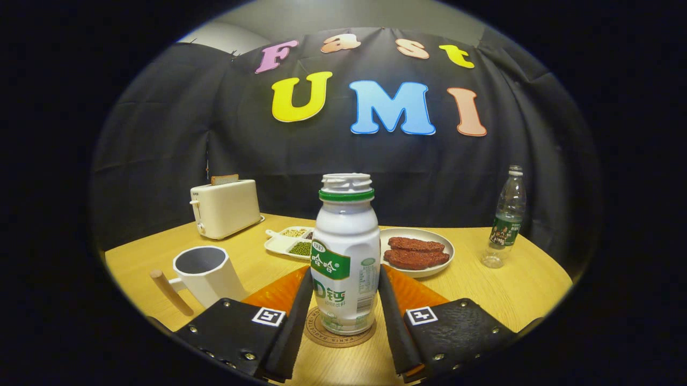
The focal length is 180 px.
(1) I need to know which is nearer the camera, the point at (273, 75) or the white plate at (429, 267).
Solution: the white plate at (429, 267)
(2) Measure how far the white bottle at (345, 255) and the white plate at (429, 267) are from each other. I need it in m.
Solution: 0.231 meters
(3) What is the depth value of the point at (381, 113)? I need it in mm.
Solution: 628 millimeters
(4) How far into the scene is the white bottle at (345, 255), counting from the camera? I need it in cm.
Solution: 10.2 centimeters
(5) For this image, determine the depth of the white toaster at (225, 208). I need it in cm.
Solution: 43.7 centimeters
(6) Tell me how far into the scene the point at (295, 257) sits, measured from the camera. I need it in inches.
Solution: 13.1 inches
